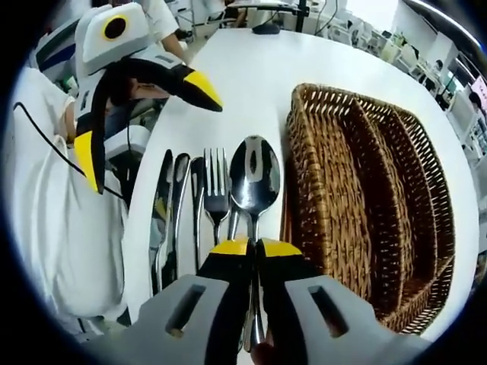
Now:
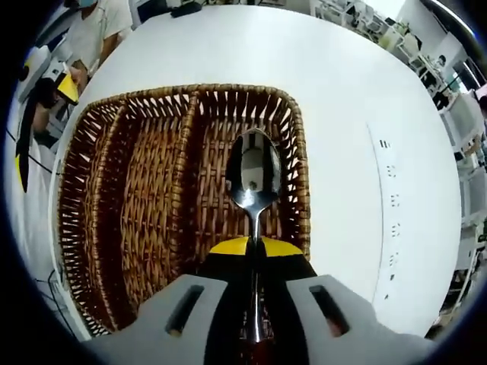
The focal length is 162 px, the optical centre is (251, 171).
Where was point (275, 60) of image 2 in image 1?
[375, 91]
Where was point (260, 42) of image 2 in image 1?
[357, 75]
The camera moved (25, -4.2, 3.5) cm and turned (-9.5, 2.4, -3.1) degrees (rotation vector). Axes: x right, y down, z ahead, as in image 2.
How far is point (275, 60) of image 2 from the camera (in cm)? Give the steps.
In image 1: (375, 91)
Lens distortion: too large to triangulate
Depth ≈ 20.1 cm
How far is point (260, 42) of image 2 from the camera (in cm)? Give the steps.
In image 1: (357, 75)
Lens distortion: too large to triangulate
Depth ≈ 21.8 cm
